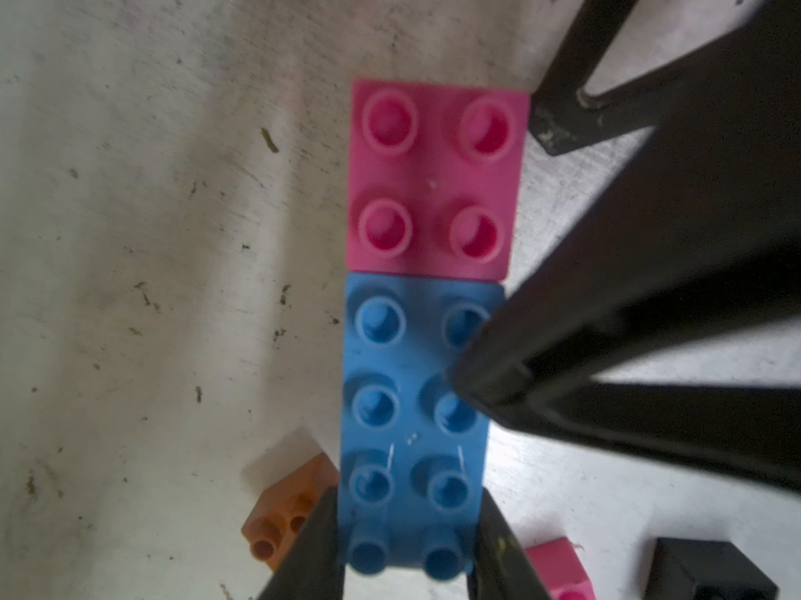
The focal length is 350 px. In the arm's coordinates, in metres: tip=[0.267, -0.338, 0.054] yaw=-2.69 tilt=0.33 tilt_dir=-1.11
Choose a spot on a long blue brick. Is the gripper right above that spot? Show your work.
Long blue brick: pixel (413, 433)
Where the gripper would land: (405, 504)
Offset right in the image ≈ 0.002 m
Offset up in the image ≈ 0.027 m
Image right, in the arm's axes = (cos(yaw), sin(yaw)) = (cos(-2.69), sin(-2.69)) = (-0.900, -0.436)
Image up, in the arm's axes = (-sin(yaw), cos(yaw)) = (0.436, -0.900)
Move = offset right · image right + offset up · image up = 0.002 · (-0.900, -0.436) + 0.027 · (0.436, -0.900) = (0.010, -0.025) m
Goal = tip + move = (0.267, -0.338) + (0.010, -0.025) = (0.277, -0.363) m
Distance to move = √(0.010² + (-0.025)²) = 0.027 m
Lined up (within 0.02 m)? 0.027 ≥ 0.02, so no
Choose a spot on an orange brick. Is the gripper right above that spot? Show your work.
Orange brick: pixel (285, 504)
Where the gripper would land: (405, 504)
Offset right in the image ≈ -0.042 m
Offset up in the image ≈ -0.016 m
Image right, in the arm's axes = (cos(yaw), sin(yaw)) = (cos(-2.69), sin(-2.69)) = (-0.900, -0.436)
Image up, in the arm's axes = (-sin(yaw), cos(yaw)) = (0.436, -0.900)
Move = offset right · image right + offset up · image up = -0.042 · (-0.900, -0.436) + (-0.016) · (0.436, -0.900) = (0.031, 0.033) m
Goal = tip + move = (0.267, -0.338) + (0.031, 0.033) = (0.298, -0.305) m
Distance to move = √(0.031² + 0.033²) = 0.045 m
Lined up (within 0.02 m)? 0.045 ≥ 0.02, so no
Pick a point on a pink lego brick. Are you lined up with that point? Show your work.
Pink lego brick: pixel (433, 224)
Where the gripper would land: (405, 504)
Offset right in the image ≈ 0.005 m
Offset up in the image ≈ 0.068 m
Image right, in the arm's axes = (cos(yaw), sin(yaw)) = (cos(-2.69), sin(-2.69)) = (-0.900, -0.436)
Image up, in the arm's axes = (-sin(yaw), cos(yaw)) = (0.436, -0.900)
Move = offset right · image right + offset up · image up = 0.005 · (-0.900, -0.436) + 0.068 · (0.436, -0.900) = (0.025, -0.063) m
Goal = tip + move = (0.267, -0.338) + (0.025, -0.063) = (0.292, -0.401) m
Distance to move = √(0.025² + (-0.063)²) = 0.068 m
Lined up (within 0.02 m)? 0.068 ≥ 0.02, so no
